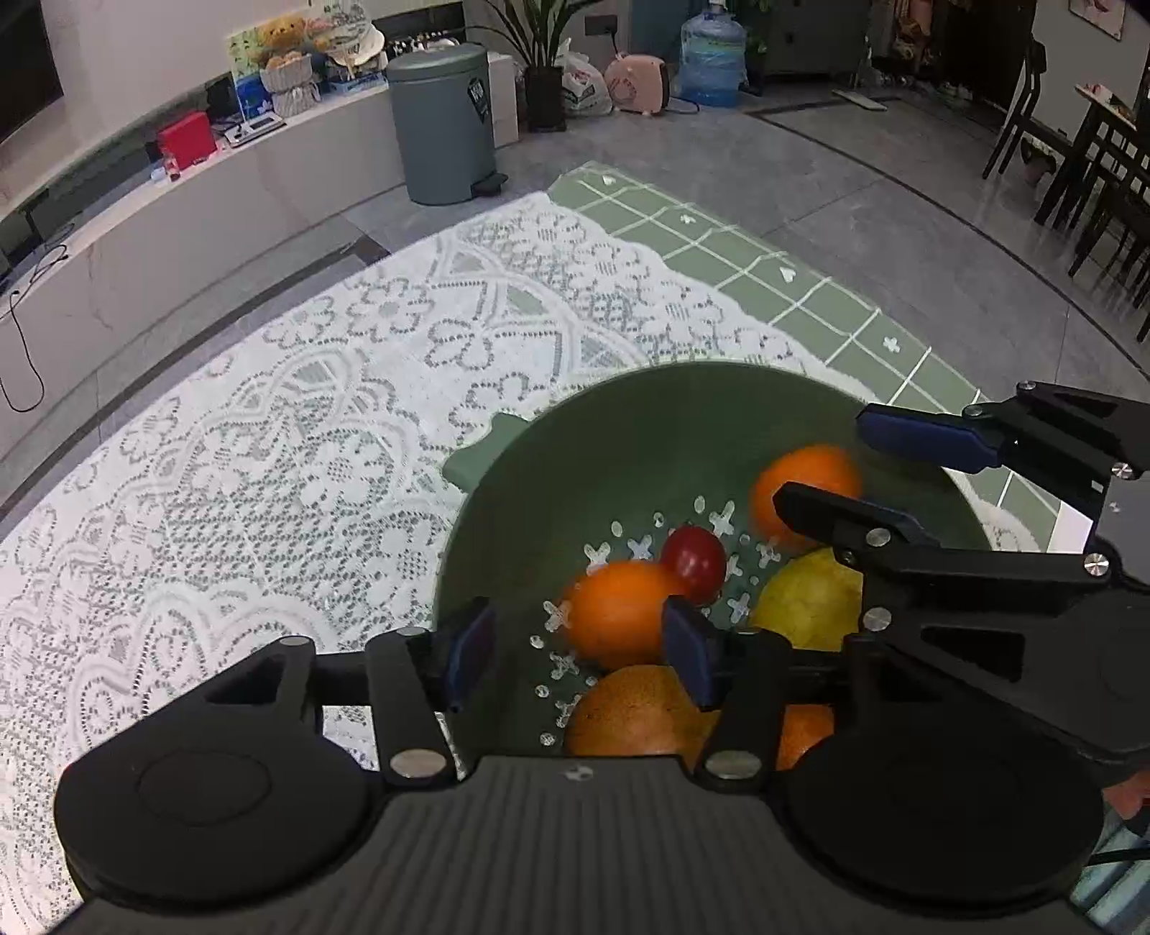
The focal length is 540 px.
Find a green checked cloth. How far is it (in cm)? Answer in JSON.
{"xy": [791, 281], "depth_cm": 36.7}
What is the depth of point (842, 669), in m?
0.087
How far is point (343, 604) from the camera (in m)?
0.231
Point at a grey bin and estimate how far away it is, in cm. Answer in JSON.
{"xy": [443, 123], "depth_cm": 103.8}
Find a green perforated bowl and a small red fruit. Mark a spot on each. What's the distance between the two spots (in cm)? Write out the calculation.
Green perforated bowl: pixel (633, 425), depth ≈ 21.1 cm
Small red fruit: pixel (694, 562), depth ≈ 21.5 cm
Gap across the image ≈ 6.1 cm
Depth gap = 21.5 − 21.1 = 0.4 cm
Total distance = √(gap across the image² + depth gap²) = √(6.1² + 0.4²) = 6.1 cm
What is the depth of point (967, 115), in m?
2.642
